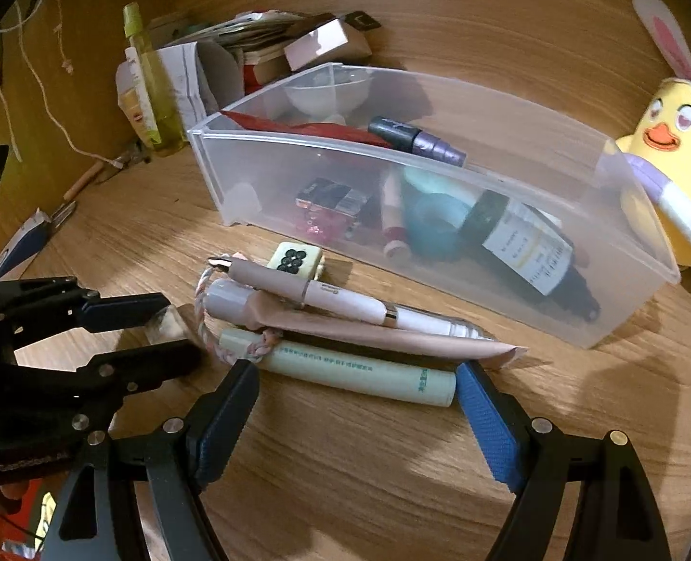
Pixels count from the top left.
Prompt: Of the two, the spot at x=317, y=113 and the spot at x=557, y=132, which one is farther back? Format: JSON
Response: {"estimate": "spot at x=317, y=113"}

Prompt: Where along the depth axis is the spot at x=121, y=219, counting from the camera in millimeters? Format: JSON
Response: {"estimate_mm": 231}

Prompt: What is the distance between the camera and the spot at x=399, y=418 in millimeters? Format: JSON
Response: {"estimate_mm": 116}

